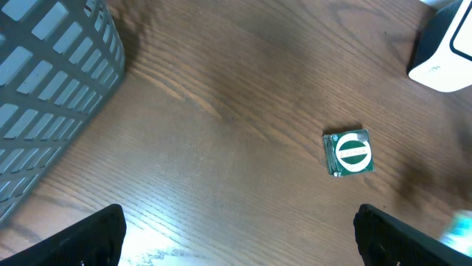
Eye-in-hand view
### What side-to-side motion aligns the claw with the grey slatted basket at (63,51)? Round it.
13 cm to the left.

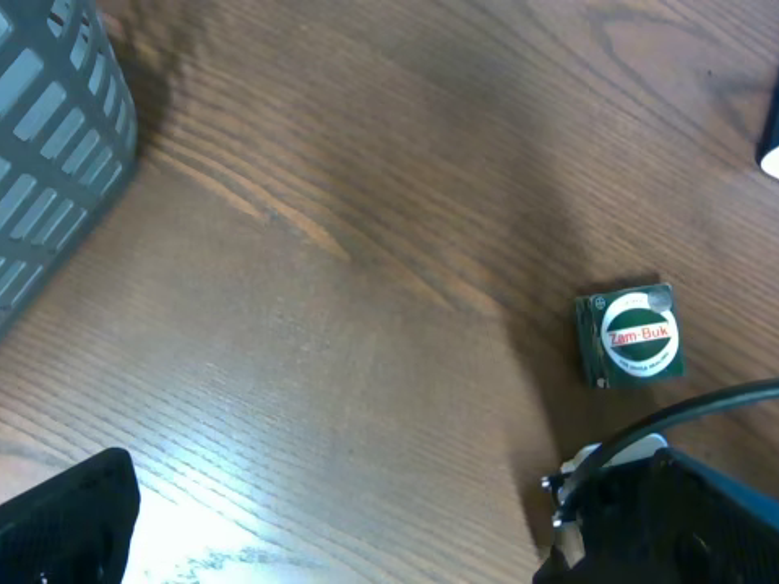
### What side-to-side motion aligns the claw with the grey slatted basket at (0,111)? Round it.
13 cm to the left.

